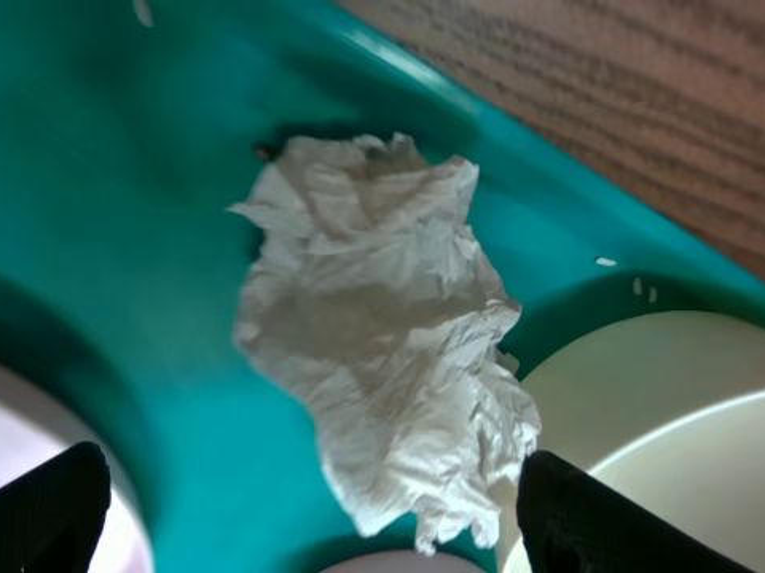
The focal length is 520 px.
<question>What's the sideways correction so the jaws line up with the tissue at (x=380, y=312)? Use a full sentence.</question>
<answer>The left-right offset of the tissue at (x=380, y=312) with respect to the end effector is 1.5 centimetres to the right.</answer>
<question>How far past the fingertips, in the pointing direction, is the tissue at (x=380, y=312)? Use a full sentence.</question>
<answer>Along the gripper's pointing direction, the tissue at (x=380, y=312) lies ahead of the fingertips by 2.7 centimetres.</answer>
